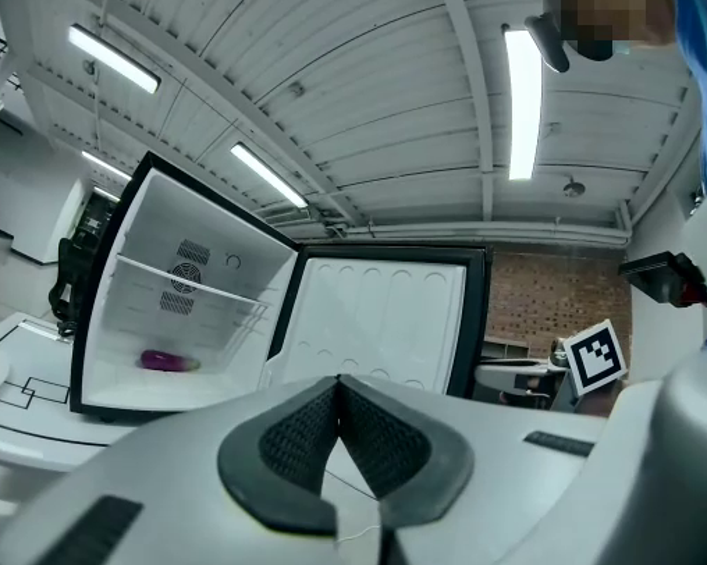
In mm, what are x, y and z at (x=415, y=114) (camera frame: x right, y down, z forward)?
(571, -1465, 1527)

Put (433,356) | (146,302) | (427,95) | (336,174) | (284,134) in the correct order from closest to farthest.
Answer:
(433,356), (146,302), (427,95), (284,134), (336,174)

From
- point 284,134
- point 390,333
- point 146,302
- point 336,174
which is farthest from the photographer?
point 336,174

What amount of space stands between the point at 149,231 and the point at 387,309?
0.56 metres

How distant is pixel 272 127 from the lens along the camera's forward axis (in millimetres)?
1842

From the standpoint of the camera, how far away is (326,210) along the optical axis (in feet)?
11.26

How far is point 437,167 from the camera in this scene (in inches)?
82.18

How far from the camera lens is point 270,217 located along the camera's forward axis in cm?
373.9

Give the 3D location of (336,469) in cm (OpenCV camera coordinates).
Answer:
(-2.1, 28.2, 25.8)

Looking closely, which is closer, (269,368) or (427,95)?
(269,368)

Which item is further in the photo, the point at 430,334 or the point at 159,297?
the point at 159,297

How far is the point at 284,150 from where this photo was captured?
2.06 m

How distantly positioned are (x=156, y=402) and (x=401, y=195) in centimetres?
301.8

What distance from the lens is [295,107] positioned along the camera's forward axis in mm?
1640

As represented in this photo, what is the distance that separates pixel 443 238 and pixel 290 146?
2291 mm

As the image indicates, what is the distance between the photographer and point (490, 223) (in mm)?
2326

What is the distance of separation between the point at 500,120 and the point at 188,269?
231.8 centimetres

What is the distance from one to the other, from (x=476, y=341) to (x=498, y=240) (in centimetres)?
284.4

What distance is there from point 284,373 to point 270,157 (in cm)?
288.2

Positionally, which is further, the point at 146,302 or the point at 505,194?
the point at 505,194

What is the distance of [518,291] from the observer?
224.9 cm

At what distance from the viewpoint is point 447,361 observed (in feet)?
0.90

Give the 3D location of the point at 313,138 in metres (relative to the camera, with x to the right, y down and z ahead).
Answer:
(-0.418, -1.603, 2.026)
